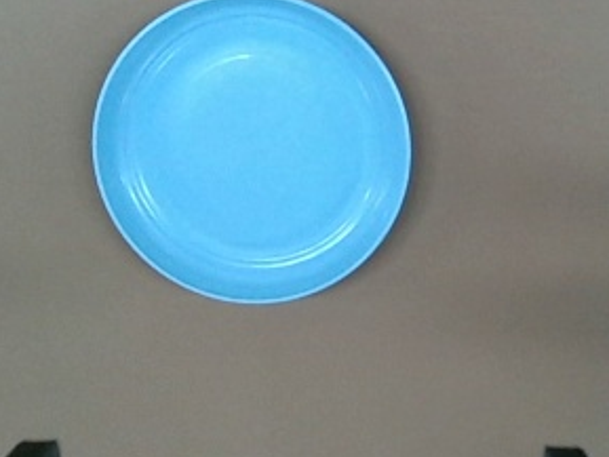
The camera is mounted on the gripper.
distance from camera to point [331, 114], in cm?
51.6 centimetres
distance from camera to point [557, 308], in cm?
54.5 centimetres
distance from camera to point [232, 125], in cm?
52.5 centimetres
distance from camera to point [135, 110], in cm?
52.0 centimetres
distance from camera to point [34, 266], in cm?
56.8 centimetres
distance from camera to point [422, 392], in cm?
57.0 centimetres
